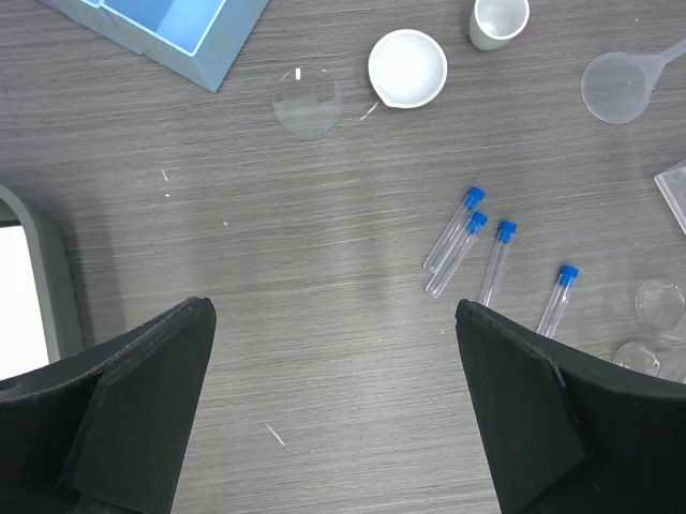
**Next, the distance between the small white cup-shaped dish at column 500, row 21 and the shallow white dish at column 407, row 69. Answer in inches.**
roughly 3.3 in

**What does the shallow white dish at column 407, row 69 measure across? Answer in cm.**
roughly 6.6 cm

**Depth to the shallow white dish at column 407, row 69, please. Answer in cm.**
roughly 35.5 cm

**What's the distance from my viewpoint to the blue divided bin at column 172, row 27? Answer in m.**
roughly 0.364 m

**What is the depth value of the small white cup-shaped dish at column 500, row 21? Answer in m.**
roughly 0.348 m

